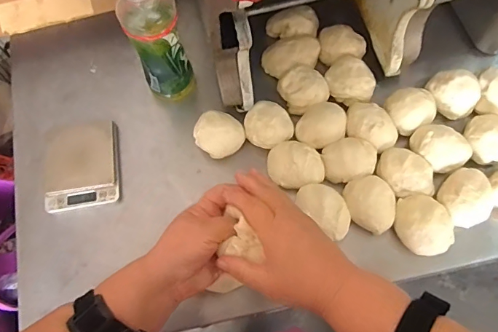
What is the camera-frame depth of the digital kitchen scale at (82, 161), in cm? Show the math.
Opposite edges: (84, 123), (84, 207)
True size parallel to the image plane ≈ 12.3 cm
Apparent size = 207 - 123 = 84 px
Focal length ≈ 420 px
Distance = focal length × true size / apparent size = 420 × 12.3 / 84 = 61.5 cm
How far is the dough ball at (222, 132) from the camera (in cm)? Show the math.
Opposite edges: (192, 135), (245, 135)
True size parallel to the image plane ≈ 7.4 cm
Apparent size = 245 - 192 = 53 px
Distance = focal length × true size / apparent size = 420 × 7.4 / 53 = 58.6 cm
